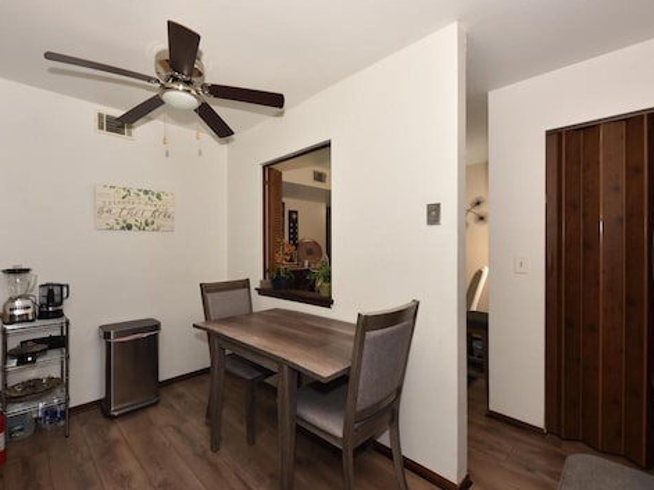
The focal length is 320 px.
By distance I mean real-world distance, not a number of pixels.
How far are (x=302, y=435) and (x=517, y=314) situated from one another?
5.88 ft

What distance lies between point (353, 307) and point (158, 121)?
243 cm

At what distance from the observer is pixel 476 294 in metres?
4.20

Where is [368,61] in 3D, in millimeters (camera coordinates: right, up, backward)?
(264, 1202, -2112)

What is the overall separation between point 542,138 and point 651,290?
3.76ft

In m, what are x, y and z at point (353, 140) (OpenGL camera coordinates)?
(0.18, 0.73, -2.26)

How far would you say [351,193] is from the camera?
89.1 inches

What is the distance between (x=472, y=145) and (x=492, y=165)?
1.67 m

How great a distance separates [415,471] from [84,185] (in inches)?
125

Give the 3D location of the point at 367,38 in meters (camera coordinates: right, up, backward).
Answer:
(0.23, 1.20, -1.87)

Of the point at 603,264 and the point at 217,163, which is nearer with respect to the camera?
the point at 603,264

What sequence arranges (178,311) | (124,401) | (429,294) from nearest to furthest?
(429,294), (124,401), (178,311)

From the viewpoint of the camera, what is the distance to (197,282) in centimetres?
326

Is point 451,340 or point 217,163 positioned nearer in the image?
point 451,340

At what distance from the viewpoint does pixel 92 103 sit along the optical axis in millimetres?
2556

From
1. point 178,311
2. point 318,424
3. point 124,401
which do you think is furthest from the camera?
point 178,311

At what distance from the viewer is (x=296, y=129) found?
2.70 metres

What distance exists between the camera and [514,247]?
2.47 meters

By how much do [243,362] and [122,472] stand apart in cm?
91

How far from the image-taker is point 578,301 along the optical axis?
226 cm

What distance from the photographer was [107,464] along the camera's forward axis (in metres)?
1.90

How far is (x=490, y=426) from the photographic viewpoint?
2417 millimetres
